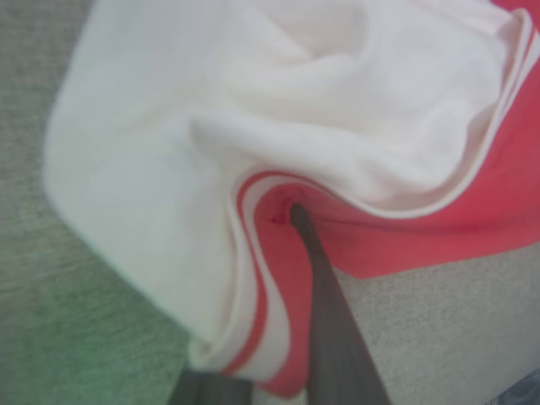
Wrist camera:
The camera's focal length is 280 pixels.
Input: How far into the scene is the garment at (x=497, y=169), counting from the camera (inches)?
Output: 4.0 in
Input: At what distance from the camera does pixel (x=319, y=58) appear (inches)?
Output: 3.1 in
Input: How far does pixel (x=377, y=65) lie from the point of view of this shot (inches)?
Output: 3.1 in
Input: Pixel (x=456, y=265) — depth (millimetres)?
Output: 117 mm
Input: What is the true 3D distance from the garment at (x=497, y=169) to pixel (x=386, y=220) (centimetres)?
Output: 5.5 cm
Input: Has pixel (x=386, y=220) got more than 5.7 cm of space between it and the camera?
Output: Yes
